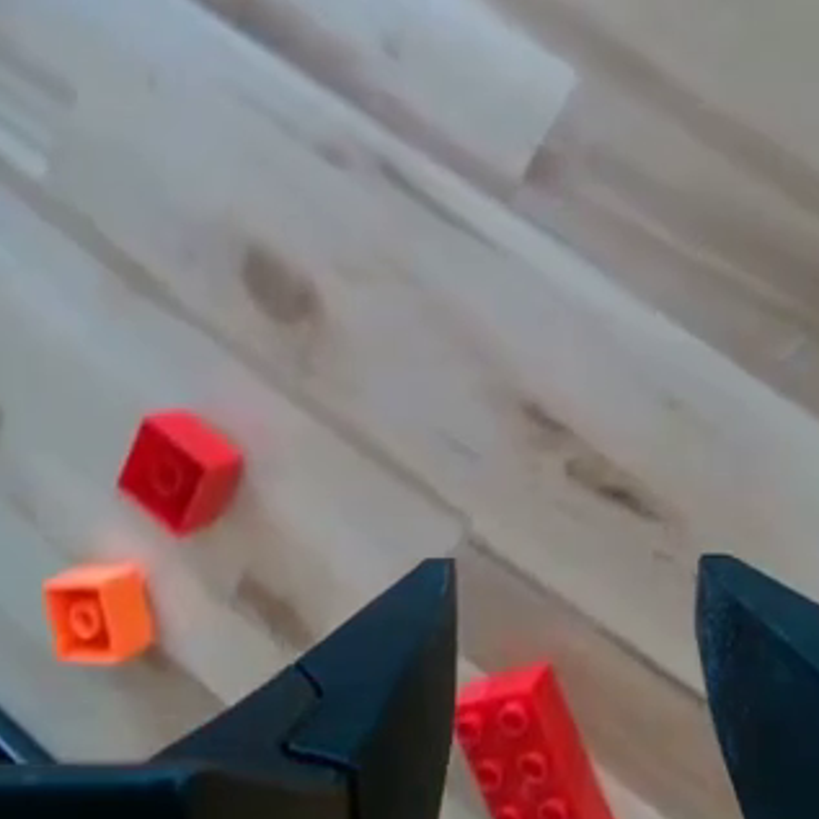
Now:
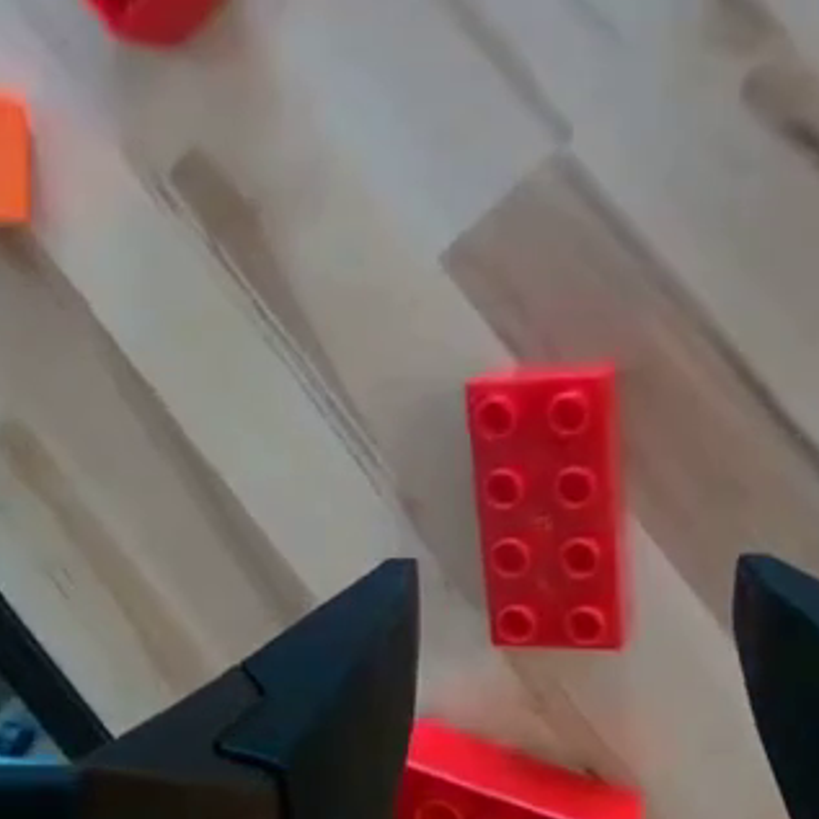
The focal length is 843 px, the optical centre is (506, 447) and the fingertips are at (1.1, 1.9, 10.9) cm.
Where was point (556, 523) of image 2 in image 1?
[528, 793]
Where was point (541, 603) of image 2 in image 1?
out of view
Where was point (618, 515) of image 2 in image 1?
[576, 773]
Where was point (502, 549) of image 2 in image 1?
[502, 816]
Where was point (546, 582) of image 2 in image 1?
out of view
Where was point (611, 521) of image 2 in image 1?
[566, 784]
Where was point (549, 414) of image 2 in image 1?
[500, 723]
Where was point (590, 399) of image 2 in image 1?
[525, 706]
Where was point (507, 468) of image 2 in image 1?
[488, 762]
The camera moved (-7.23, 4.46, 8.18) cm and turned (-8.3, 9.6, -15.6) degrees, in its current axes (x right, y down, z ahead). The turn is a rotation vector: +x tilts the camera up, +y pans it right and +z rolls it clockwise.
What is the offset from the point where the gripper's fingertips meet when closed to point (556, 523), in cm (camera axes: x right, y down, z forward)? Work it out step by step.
Same point in image 1: (528, 793)
Lens distortion: small
With the camera's turn undone = (528, 793) rotated by (8.3, -9.6, 15.6) degrees = (314, 638)
Disparity in x = 314 - 556 = -242 px
Pixels from centre = 314 - 506 = -192 px
Depth = (focal length * move right - pixels from centre * move ahead) / disparity = (843 * (-7.23) - (-192) * 8.18) / (-242) = (-6094.89 - (-1570.56)) / (-242) = -4524.33 / (-242) = 18.7 cm
Right of the camera = (x - centre x) * depth / focal length = (556 - 506) * 18.7 / 843 = 1.1 cm
Down from the camera = (y - centre y) * depth / focal length = (523 - 447) * 18.7 / 843 = 1.7 cm
From the fingertips = (right, down, depth) - fingertips = (1.1, 1.7, 18.7) - (1.1, 1.9, 10.9) = (0.0, -0.2, 7.8) cm
Between the fingers? no
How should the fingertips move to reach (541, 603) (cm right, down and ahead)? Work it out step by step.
Same point in image 1: out of view, so can't triangulate
Estimated depth ≈ 19.1 cm
Right of the camera = (x - centre x) * depth / focal length = (541 - 506) * 19.1 / 843 = 0.8 cm
Down from the camera = (y - centre y) * depth / focal length = (603 - 447) * 19.1 / 843 = 3.5 cm
From the fingertips = (right, down, depth) - fingertips = (0.8, 3.5, 19.1) - (1.1, 1.9, 10.9) = (-0.3, 1.6, 8.2) cm
Between the fingers? no
